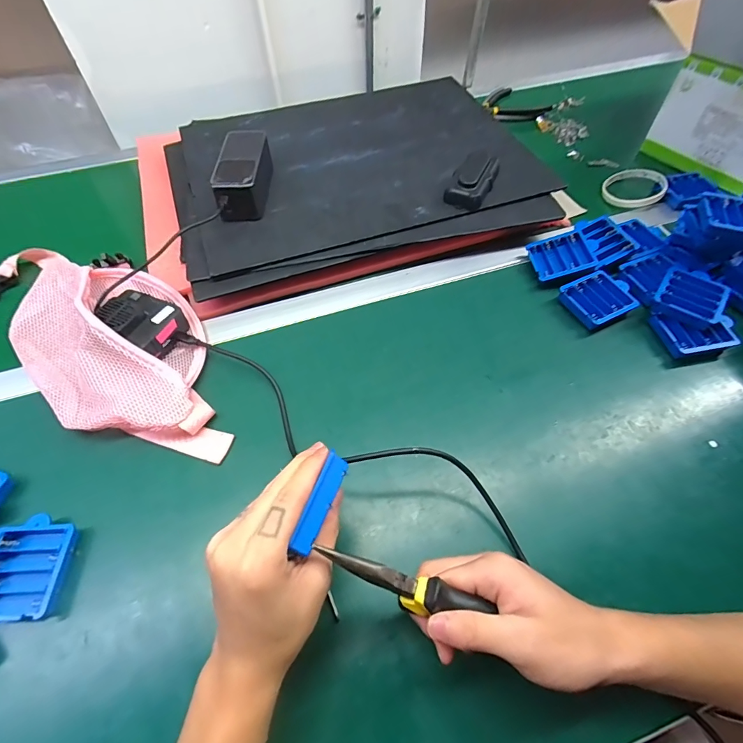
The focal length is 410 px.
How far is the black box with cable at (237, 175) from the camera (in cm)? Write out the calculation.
Edge pixels: (241, 130), (241, 221)
Physical size ≈ 12.3 cm
Apparent size = 221 − 130 = 91 px
Depth = focal length × physical size / apparent size = 410 × 12.3 / 91 = 55.4 cm
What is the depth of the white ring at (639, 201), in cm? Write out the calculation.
Edge pixels: (601, 188), (668, 188)
Physical size ≈ 10.1 cm
Apparent size = 668 − 601 = 67 px
Depth = focal length × physical size / apparent size = 410 × 10.1 / 67 = 61.8 cm
